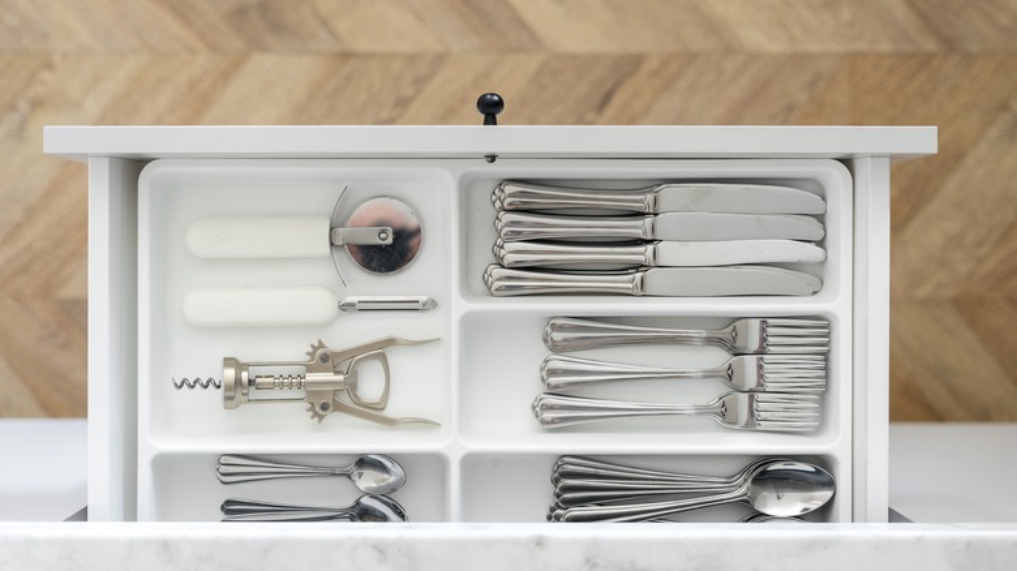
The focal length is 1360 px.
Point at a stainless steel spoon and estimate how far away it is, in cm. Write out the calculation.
Pixel: (756, 492)
Edge pixels: (550, 518), (835, 484)
Span in the image = √((835 - 550)² + (518 - 484)²) = 287 px
True span ≈ 19.8 cm
Depth = focal length × true span / span in the image = 1360 × 19.8 / 287 = 93.8 cm
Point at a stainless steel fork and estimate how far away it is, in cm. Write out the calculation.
Pixel: (719, 408)
Edge pixels: (533, 408), (818, 411)
Span in the image = √((818 - 533)² + (411 - 408)²) = 285 px
True span ≈ 19.7 cm
Depth = focal length × true span / span in the image = 1360 × 19.7 / 285 = 94.0 cm
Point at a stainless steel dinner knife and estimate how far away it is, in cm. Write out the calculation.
Pixel: (656, 282)
Edge pixels: (484, 282), (820, 282)
Span in the image = 820 - 484 = 336 px
True span ≈ 23.2 cm
Depth = focal length × true span / span in the image = 1360 × 23.2 / 336 = 93.9 cm
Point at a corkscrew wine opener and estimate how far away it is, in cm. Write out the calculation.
Pixel: (313, 381)
Edge pixels: (172, 381), (436, 339)
Span in the image = √((436 - 172)² + (381 - 339)²) = 267 px
True span ≈ 18.5 cm
Depth = focal length × true span / span in the image = 1360 × 18.5 / 267 = 94.2 cm
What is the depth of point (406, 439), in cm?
93.3
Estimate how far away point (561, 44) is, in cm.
122.0
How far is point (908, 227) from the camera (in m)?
1.24
